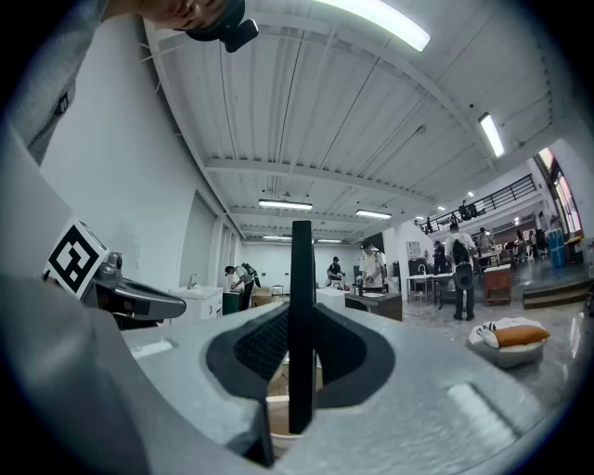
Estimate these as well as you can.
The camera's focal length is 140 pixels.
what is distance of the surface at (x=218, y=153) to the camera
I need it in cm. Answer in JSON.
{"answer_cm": 195.6}
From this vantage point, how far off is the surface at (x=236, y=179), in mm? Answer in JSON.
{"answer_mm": 2659}
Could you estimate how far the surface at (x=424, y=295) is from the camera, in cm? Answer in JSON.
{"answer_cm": 313.7}
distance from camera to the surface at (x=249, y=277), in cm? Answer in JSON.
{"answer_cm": 345.9}
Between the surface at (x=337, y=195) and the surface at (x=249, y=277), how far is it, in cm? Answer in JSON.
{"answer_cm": 309.6}
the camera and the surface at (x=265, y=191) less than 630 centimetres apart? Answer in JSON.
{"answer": true}
